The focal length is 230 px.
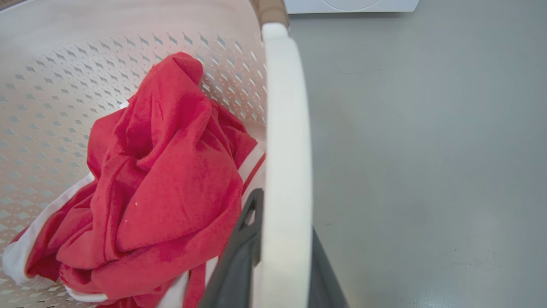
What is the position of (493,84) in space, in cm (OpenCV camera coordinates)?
(33.8, -10.7, 34.4)

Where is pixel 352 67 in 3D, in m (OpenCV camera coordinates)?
(0.135, -0.148, 0.394)

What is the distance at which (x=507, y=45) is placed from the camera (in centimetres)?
35.4

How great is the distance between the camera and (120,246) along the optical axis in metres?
0.13

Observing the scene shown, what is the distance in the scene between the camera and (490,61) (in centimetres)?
35.5

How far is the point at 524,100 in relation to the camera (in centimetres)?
33.0

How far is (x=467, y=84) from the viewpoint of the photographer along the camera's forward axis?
35.2 cm

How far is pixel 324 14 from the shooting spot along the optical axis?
42.3 centimetres

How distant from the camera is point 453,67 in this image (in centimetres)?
36.3

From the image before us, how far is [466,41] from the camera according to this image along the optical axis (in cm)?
36.9

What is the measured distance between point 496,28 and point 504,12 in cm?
3.6

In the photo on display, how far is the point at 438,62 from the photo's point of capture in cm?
37.0

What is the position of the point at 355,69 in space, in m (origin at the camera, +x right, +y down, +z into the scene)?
(0.140, -0.143, 0.392)
